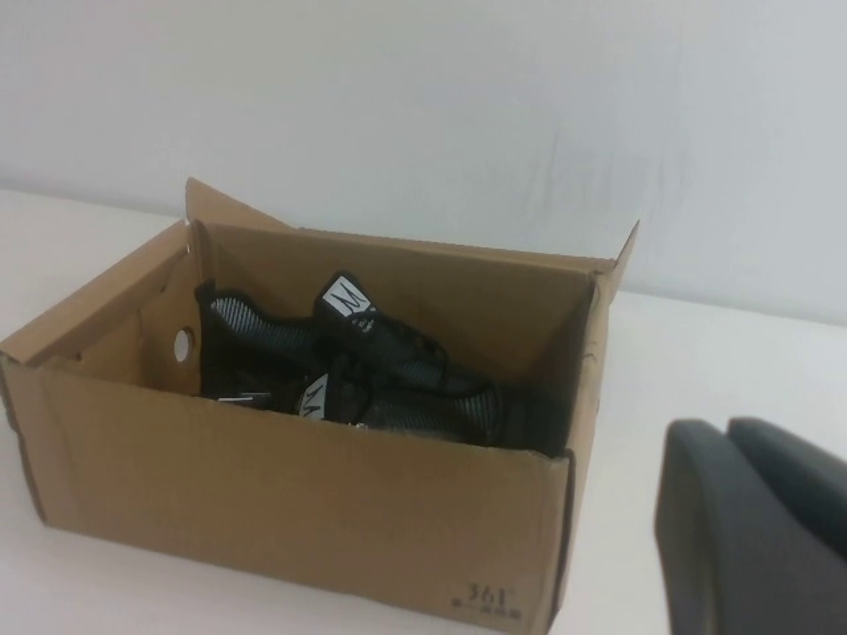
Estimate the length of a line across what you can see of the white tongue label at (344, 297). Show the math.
Physical size ≈ 2.6 cm
Edges: (332, 286), (362, 312)
Size in pixels = sqrt((362 - 332)^2 + (312 - 286)^2) = 40 px
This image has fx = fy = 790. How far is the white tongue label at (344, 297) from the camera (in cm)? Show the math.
Depth = focal length * physical size / size in pixels = 790 * 2.6 / 40 = 51.4 cm
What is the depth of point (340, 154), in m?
0.856
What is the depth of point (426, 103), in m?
0.795
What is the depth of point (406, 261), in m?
0.583
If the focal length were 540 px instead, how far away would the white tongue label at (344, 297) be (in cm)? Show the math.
Depth = focal length * physical size / size in pixels = 540 * 2.6 / 40 = 35.1 cm
